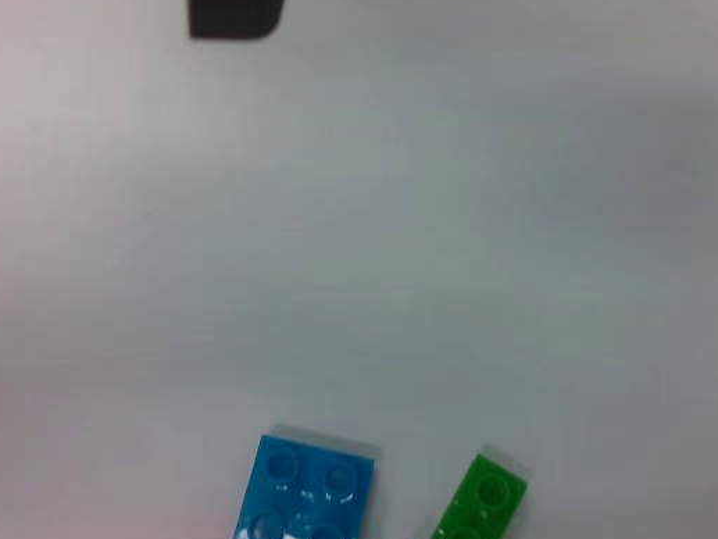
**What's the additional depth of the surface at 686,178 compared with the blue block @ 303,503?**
The surface at 686,178 sits 5.1 cm further back.

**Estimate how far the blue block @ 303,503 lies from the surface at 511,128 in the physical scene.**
I'd say 13.8 cm.

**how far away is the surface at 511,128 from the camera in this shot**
Somewhere near 27.6 cm.

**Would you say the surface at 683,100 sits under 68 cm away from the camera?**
yes

